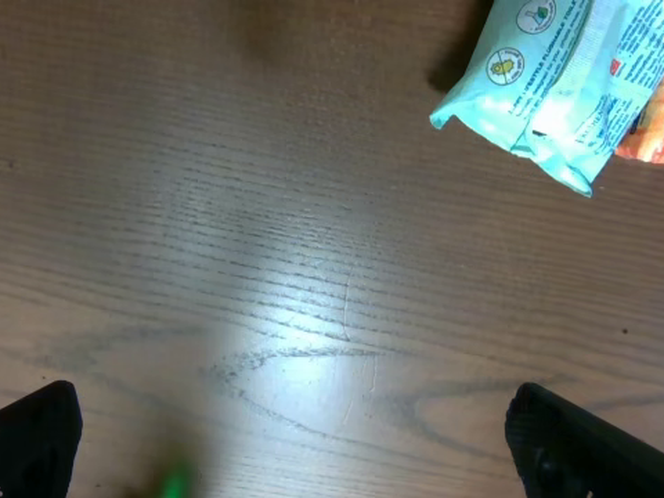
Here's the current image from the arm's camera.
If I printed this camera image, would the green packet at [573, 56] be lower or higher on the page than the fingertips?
higher

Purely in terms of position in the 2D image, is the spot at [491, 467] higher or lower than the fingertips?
lower

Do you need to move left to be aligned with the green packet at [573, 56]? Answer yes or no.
no

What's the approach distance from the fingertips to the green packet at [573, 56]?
4 in

